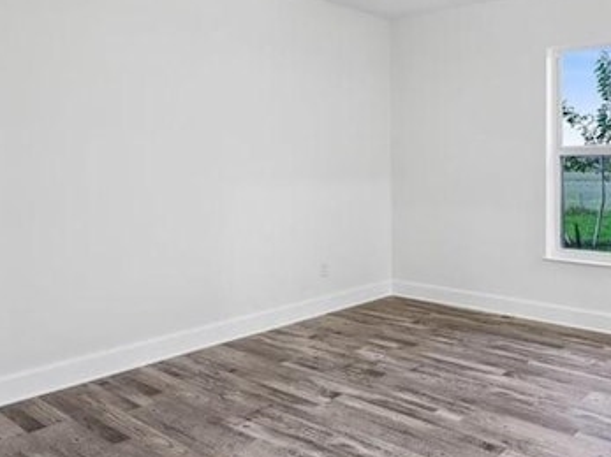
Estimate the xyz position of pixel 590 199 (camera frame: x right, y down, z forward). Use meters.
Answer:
(2.10, -0.21, 4.18)

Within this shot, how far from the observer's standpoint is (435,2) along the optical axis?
14.8 feet

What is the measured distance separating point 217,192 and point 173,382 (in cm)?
123

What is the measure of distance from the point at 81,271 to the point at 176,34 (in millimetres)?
1519

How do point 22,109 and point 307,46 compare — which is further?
point 307,46

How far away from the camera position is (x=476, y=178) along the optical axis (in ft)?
15.4

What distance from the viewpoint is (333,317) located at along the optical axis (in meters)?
4.71

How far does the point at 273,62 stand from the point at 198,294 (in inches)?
67.0

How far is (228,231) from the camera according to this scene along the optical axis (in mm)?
4164

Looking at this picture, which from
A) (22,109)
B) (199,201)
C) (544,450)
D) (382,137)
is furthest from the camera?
(382,137)

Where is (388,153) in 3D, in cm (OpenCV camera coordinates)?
(75, -67, 527)

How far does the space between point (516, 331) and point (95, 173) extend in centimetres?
290

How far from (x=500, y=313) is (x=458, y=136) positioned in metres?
1.45

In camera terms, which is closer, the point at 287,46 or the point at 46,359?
the point at 46,359

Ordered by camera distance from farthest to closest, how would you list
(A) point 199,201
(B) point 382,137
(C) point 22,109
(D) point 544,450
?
1. (B) point 382,137
2. (A) point 199,201
3. (C) point 22,109
4. (D) point 544,450

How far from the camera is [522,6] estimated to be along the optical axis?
4.22m

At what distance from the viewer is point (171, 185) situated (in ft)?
12.6

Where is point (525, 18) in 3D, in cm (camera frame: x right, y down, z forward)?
(165, -158, 421)

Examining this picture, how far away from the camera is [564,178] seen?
4292mm

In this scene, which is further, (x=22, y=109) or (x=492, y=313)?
(x=492, y=313)

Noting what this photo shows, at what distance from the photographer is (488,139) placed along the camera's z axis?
15.0 ft

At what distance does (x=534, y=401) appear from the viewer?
297cm

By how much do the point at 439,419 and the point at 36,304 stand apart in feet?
6.98
